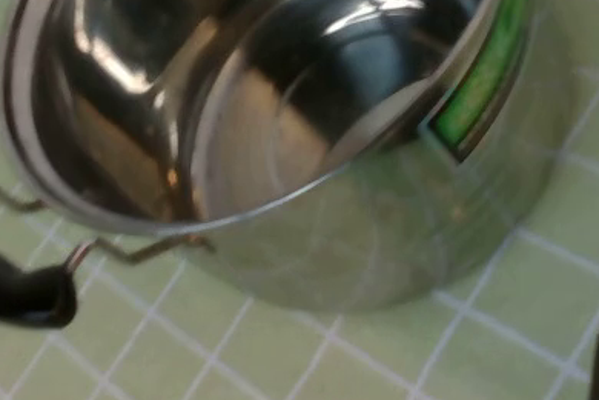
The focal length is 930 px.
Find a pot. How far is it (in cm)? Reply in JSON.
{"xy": [283, 63], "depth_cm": 48.8}
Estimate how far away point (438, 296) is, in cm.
39.5
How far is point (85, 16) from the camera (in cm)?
43.9
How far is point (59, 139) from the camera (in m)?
0.400
